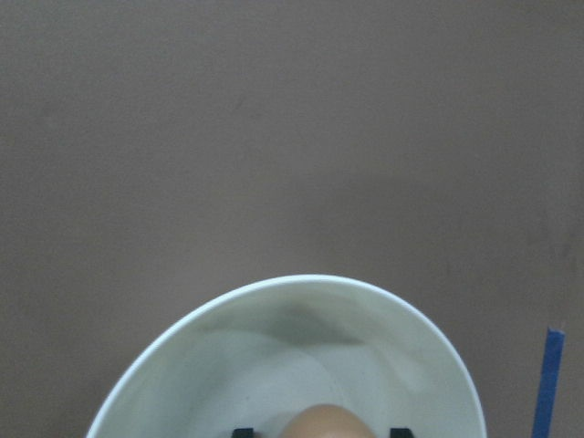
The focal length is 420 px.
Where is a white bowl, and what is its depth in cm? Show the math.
Pixel: (301, 282)
Edge pixels: (139, 356), (459, 356)
Size in the image = 459 − 139 = 320 px
Actual size ≈ 9.6 cm
Distance = focal length × actual size / size in the image = 420 × 9.6 / 320 = 12.6 cm
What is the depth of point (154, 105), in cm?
15.3
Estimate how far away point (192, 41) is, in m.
0.16
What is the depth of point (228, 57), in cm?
16.2
